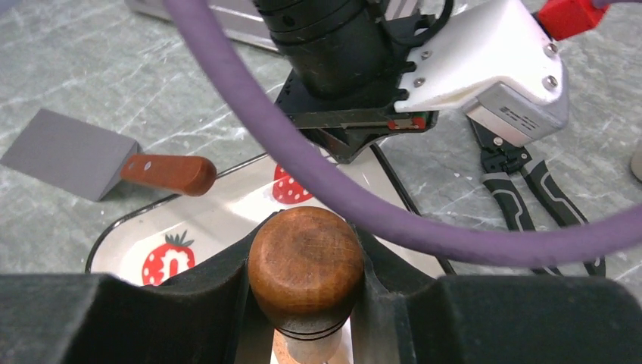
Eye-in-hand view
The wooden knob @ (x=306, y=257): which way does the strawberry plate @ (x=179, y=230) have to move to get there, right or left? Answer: right
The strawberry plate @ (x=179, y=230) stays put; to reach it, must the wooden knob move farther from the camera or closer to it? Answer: farther
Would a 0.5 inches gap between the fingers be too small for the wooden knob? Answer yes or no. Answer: yes
